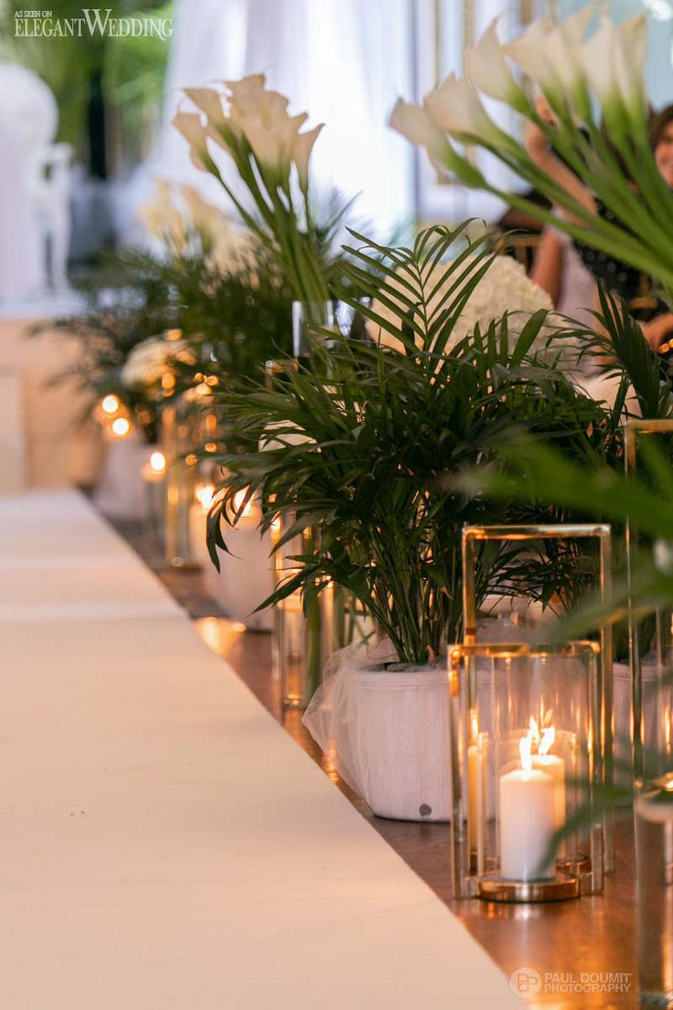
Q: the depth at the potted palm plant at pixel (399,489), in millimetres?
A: About 2544 mm.
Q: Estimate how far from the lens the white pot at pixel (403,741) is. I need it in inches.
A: About 102.6 in.
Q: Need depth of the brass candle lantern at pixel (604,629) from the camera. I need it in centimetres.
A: About 236.5 cm.
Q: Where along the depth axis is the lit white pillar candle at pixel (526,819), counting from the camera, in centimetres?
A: About 231.6 cm.
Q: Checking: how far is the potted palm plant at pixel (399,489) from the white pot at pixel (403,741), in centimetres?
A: About 27.0 cm.
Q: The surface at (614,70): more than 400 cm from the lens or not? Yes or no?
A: No.
